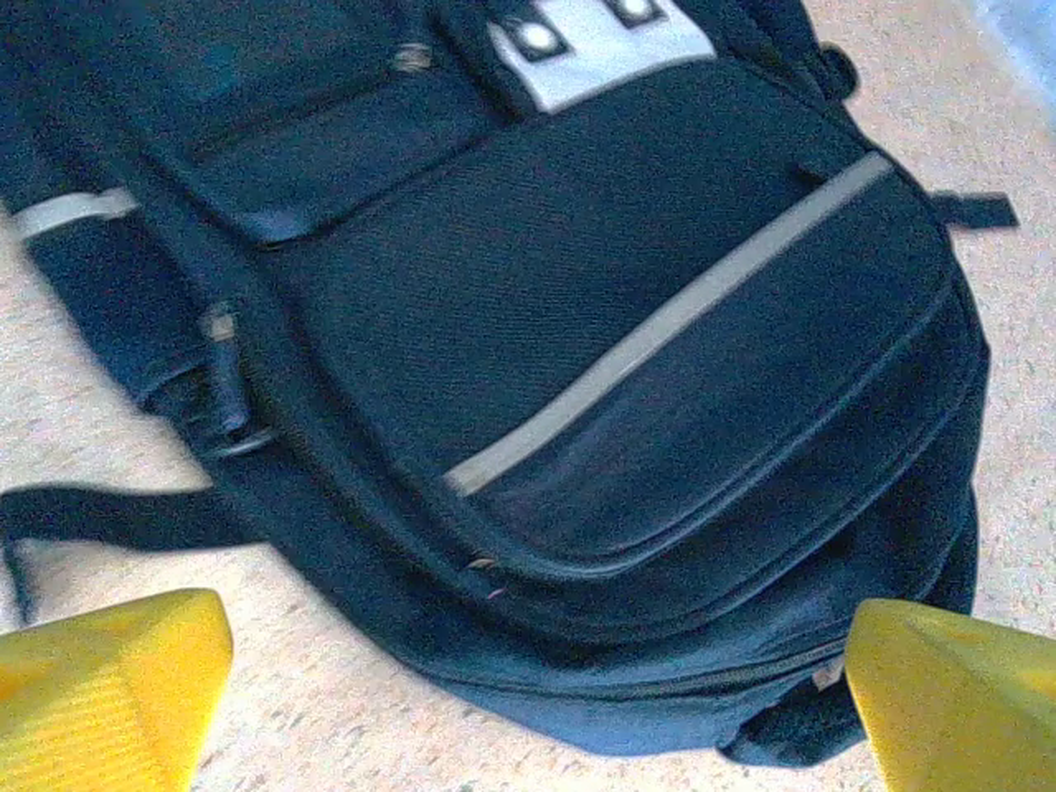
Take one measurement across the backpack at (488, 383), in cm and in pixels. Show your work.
Actual size ≈ 33.0 cm
Opposite edges: (121, 383), (985, 383)
Size in the image = 985 − 121 = 864 px
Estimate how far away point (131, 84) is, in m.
0.23
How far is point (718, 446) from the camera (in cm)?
20.5
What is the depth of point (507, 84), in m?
0.26
